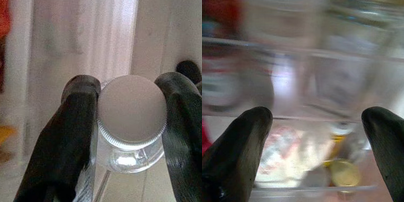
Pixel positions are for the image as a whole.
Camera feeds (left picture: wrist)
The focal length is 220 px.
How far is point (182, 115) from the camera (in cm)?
7.1
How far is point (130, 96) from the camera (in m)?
0.088
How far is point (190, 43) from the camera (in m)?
0.637
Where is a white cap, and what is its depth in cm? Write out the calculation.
Pixel: (131, 117)
Endpoints: (132, 75), (132, 149)
Size in pixels = 149 - 75 = 74 px
Real size ≈ 2.8 cm
Depth = focal length · real size / size in pixels = 220 · 2.8 / 74 = 8.3 cm
